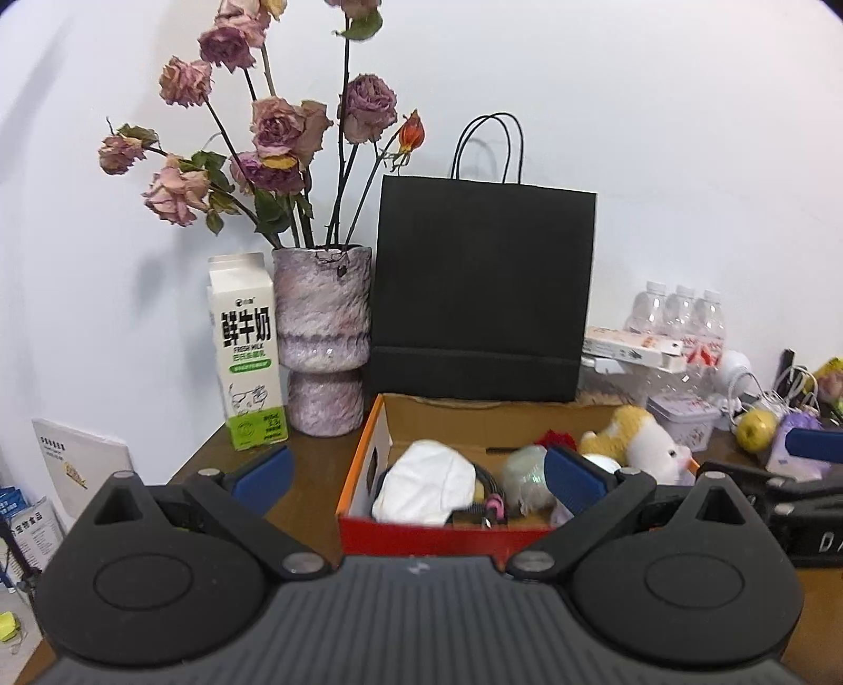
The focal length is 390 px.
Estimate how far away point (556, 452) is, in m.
0.13
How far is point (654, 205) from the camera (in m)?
0.50
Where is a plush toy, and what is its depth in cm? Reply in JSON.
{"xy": [640, 439], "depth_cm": 35.2}
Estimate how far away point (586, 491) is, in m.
0.11
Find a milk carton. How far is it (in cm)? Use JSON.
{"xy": [245, 351], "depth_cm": 42.0}
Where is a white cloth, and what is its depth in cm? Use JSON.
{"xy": [425, 488], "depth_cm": 32.2}
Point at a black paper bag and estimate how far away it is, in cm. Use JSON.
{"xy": [482, 290], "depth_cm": 44.1}
